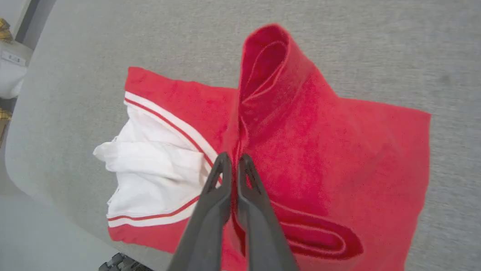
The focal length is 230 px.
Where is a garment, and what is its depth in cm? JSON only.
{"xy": [344, 157], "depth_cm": 14.8}
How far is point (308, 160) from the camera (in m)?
0.148
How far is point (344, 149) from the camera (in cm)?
14.9
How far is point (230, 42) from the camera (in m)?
0.243
